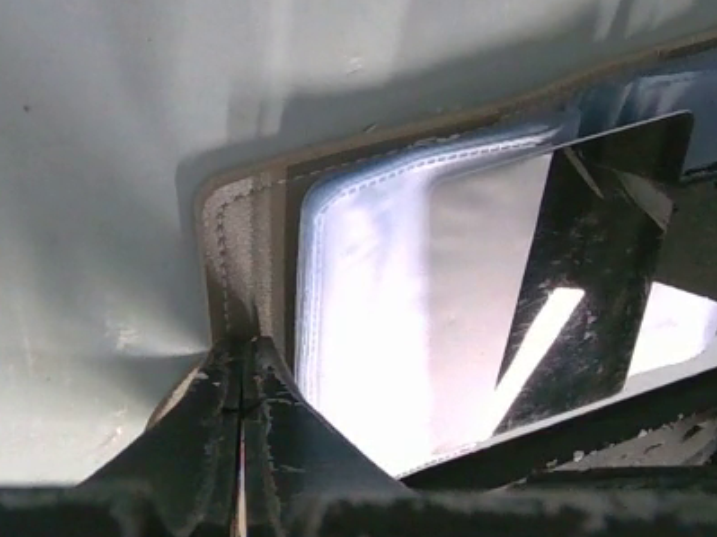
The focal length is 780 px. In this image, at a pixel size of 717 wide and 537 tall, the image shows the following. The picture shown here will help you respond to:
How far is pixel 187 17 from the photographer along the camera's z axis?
0.106 meters

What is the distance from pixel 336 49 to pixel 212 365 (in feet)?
0.180

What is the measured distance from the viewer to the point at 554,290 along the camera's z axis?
0.176m

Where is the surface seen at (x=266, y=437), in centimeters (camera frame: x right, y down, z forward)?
(-1.1, 2.1, 9.4)

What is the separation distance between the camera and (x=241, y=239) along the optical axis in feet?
0.443

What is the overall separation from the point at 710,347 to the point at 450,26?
195 mm

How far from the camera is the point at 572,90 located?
0.159 m

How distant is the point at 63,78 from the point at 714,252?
13.8cm

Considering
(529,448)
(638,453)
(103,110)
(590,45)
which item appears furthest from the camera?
(638,453)

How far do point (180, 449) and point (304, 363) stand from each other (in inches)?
2.61

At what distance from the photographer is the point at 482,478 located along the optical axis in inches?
9.98

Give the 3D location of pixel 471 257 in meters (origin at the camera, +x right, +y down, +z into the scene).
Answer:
(0.022, -0.002, 0.157)

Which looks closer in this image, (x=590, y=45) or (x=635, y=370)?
(x=590, y=45)

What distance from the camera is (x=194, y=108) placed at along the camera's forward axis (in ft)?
0.380

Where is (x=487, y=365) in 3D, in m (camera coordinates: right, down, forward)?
(0.028, 0.022, 0.181)

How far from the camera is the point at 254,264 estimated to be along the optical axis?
13.9 centimetres

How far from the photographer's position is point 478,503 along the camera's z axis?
0.035 meters

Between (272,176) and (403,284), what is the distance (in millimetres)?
37

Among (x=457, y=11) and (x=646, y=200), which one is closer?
(x=457, y=11)

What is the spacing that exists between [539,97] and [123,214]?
0.278 ft

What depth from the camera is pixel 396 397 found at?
174 millimetres

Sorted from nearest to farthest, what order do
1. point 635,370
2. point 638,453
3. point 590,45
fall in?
point 590,45 → point 635,370 → point 638,453

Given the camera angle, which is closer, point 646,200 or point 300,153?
point 300,153
